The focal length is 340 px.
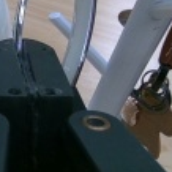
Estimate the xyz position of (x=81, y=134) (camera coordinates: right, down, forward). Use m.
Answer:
(-0.001, 0.010, 0.073)

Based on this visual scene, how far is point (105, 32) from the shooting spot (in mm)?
386

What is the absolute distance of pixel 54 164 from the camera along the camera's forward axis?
86 millimetres

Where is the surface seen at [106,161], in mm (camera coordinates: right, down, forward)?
(3, 13, 66)

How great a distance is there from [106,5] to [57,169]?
0.359 m

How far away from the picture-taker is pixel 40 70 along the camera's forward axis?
94 mm

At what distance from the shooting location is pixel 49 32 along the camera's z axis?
360 millimetres

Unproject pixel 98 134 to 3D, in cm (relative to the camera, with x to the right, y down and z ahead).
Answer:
(0.2, 1.0, 7.3)

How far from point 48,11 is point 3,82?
0.311 m

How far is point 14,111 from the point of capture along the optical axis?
0.081 meters

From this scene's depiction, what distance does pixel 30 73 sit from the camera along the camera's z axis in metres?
0.091

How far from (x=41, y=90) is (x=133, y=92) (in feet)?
0.511

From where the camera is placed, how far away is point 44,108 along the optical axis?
0.268 feet

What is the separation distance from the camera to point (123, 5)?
1.426 ft

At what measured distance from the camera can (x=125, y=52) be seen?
0.203 m
